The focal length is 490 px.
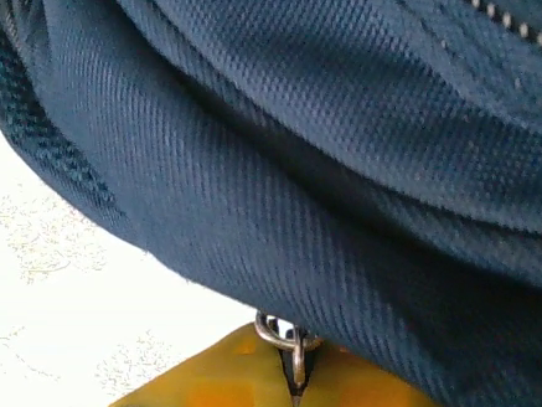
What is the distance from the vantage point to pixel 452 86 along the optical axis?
70mm

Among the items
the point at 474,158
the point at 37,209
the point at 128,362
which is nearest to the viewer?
the point at 474,158

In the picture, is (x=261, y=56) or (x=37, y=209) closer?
(x=261, y=56)

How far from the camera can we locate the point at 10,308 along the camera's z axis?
0.789 feet

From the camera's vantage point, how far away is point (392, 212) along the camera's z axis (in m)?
0.072

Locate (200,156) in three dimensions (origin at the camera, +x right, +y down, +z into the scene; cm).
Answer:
(-1.1, -0.7, 7.7)

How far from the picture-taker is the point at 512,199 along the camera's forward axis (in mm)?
67

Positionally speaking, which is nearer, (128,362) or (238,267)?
(238,267)

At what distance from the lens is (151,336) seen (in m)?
0.199

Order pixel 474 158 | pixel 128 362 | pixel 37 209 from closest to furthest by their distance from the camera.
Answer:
1. pixel 474 158
2. pixel 128 362
3. pixel 37 209

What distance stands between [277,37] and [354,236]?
1.28 inches

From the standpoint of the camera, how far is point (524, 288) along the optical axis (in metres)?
0.071

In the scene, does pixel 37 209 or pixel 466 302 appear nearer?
pixel 466 302

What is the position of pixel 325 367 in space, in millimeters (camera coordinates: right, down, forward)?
(8, 25, 75)

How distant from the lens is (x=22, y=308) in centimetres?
23.6

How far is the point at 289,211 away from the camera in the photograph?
0.072m

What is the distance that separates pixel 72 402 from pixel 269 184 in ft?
0.637

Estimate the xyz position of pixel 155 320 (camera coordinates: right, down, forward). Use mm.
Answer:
(-46, 46, 197)

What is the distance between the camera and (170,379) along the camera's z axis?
0.240ft

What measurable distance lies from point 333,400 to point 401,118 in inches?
1.59
